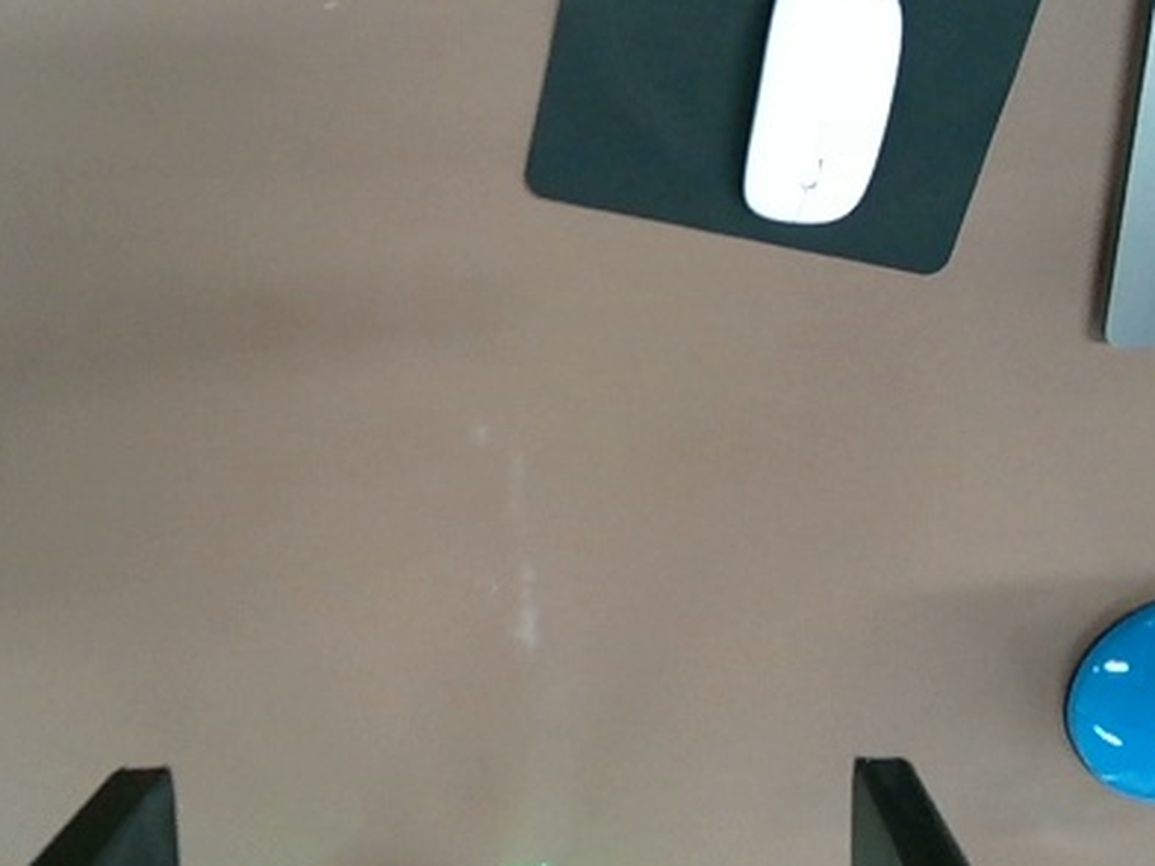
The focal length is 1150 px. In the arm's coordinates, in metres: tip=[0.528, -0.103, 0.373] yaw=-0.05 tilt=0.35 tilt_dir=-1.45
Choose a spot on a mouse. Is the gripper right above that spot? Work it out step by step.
Mouse: pixel (835, 30)
Spot straight below the gripper: (512, 137)
Offset right in the picture ≈ 0.138 m
Offset up in the picture ≈ 0.045 m
Picture right, in the arm's axes = (cos(yaw), sin(yaw)) = (cos(-0.05), sin(-0.05)) = (0.999, -0.050)
Picture up, in the arm's axes = (-sin(yaw), cos(yaw)) = (0.050, 0.999)
Move = offset right · picture right + offset up · picture up = 0.138 · (0.999, -0.050) + 0.045 · (0.050, 0.999) = (0.140, 0.038) m
New position = tip + move = (0.528, -0.103) + (0.140, 0.038) = (0.668, -0.065) m
Distance to move = √(0.140² + 0.038²) = 0.145 m
Lined up (within 0.02 m)? 0.145 ≥ 0.02, so no
